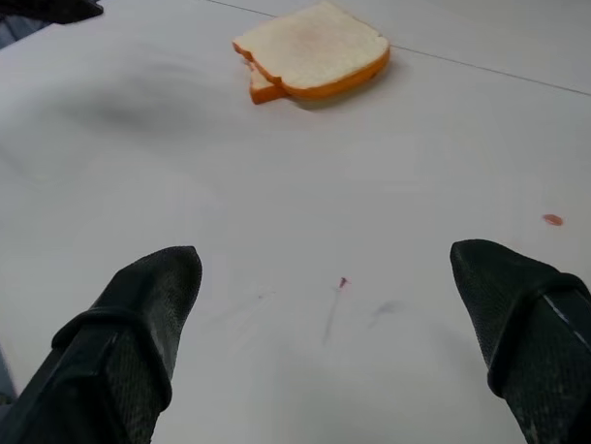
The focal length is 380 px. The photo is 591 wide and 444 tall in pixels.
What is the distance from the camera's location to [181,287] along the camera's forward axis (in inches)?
3.54

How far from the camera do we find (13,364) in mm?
227

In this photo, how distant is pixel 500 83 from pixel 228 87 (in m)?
0.243

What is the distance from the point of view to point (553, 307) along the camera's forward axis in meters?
0.064

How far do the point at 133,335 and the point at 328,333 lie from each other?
0.143 metres

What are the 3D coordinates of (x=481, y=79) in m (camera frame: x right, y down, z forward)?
(0.151, -0.116, 0.314)

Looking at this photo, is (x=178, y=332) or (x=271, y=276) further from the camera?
(x=271, y=276)

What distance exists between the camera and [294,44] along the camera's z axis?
0.383 m

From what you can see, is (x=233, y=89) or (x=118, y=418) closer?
(x=118, y=418)

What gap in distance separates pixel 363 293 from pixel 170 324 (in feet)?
0.468

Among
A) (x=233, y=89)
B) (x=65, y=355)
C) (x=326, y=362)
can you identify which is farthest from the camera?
(x=233, y=89)

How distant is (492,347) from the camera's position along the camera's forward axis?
0.079 m

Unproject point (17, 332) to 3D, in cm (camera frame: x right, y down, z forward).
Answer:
(-18.0, 7.1, 24.1)

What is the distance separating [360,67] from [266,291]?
0.218 m

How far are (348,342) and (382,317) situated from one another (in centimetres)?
2.2

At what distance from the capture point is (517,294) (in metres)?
0.070

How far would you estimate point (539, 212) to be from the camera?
22.5 centimetres

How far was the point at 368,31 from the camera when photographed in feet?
1.192

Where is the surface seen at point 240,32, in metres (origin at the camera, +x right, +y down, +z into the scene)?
(-0.066, -0.229, 0.458)

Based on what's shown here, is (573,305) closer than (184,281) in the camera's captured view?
Yes

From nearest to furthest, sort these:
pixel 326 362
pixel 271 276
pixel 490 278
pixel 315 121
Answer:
1. pixel 490 278
2. pixel 326 362
3. pixel 271 276
4. pixel 315 121

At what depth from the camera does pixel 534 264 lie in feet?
0.257
